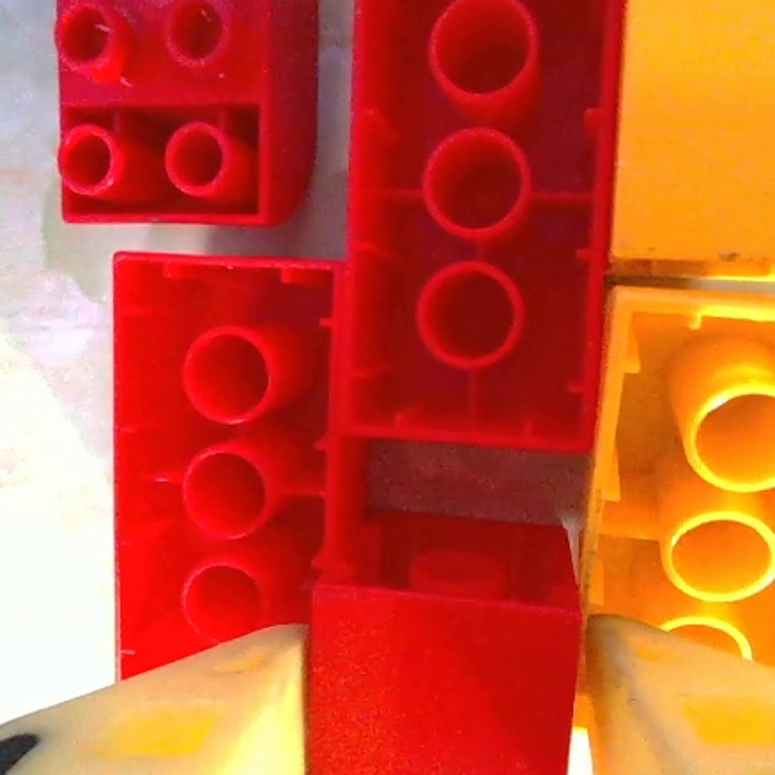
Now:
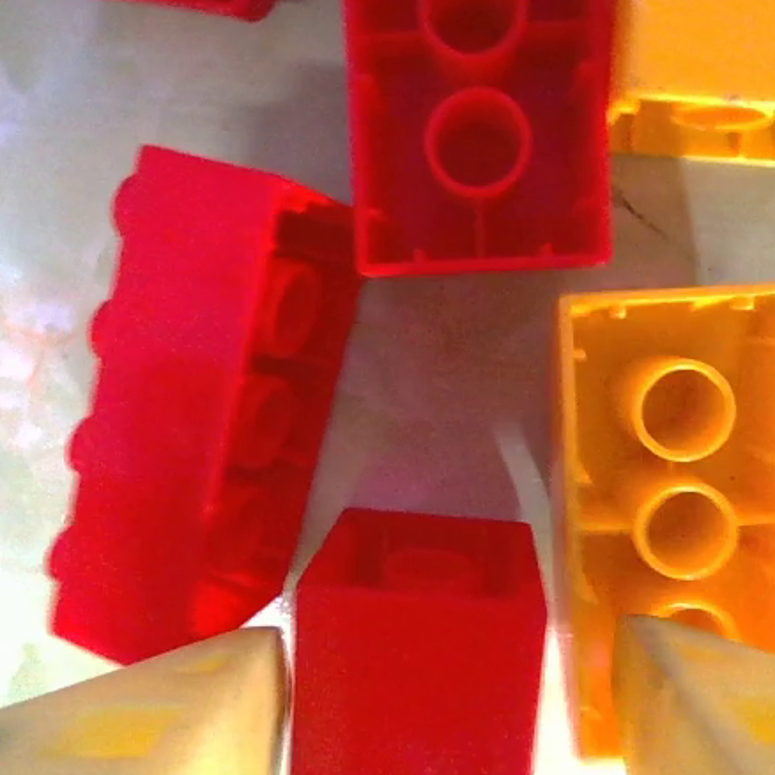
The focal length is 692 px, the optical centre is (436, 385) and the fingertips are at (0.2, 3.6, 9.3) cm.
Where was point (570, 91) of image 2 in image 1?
[571, 256]
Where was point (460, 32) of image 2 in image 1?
[464, 204]
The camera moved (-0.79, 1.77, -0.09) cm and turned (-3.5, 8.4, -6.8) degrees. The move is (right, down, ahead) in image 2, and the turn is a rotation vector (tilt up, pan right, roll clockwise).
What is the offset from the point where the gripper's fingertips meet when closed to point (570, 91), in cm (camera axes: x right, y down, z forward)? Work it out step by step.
Same point in image 1: (571, 256)
Lens distortion: small
Corrected for the turn = (571, 256) rotated by (3.5, -8.4, 6.8) degrees = (486, 226)
Shift in y = 226 − 91 = 135 px
Pixels from centre = 226 − 385 = -159 px
Depth = (focal length × move down − pixels from centre × move ahead) ÷ shift = (692 × 1.77 − (-159) × (-0.09)) ÷ 135 = (1224.84 − 14.31) ÷ 135 = 1210.53 ÷ 135 = 9.0 cm
Right of the camera = (x − centre x) × depth ÷ focal length = (570 − 436) × 9.0 ÷ 692 = 1.7 cm
Down from the camera = (y − centre y) × depth ÷ focal length = (91 − 385) × 9.0 ÷ 692 = -3.8 cm
From the fingertips = (right, down, depth) − fingertips = (1.7, -3.8, 9.0) − (0.2, 3.6, 9.3) = (1.5, -7.4, -0.3) cm
Would the fingertips close on that exact spot? no
